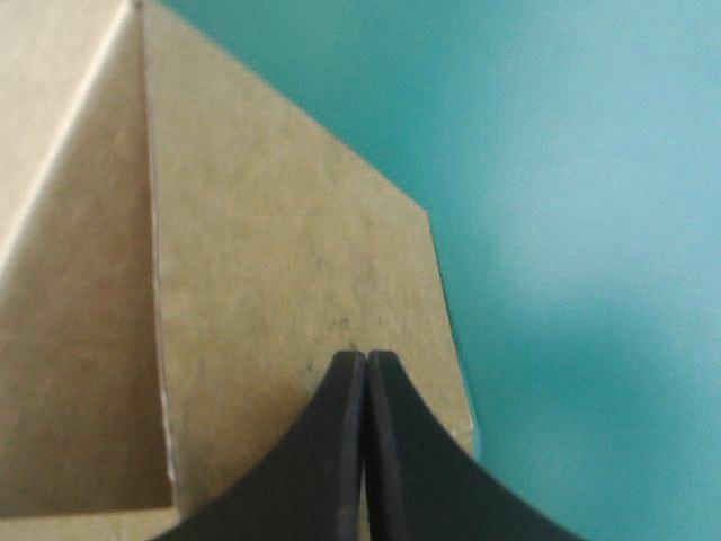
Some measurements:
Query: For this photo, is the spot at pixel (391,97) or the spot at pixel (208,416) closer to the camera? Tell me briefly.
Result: Pretty sure it's the spot at pixel (208,416).
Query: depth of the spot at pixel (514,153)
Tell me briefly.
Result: 0.250 metres, roughly.
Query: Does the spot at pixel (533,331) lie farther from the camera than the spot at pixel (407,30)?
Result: No
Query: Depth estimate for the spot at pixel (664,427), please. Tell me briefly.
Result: Its depth is about 0.217 metres.
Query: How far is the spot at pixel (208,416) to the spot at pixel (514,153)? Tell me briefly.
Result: It's about 0.195 metres.
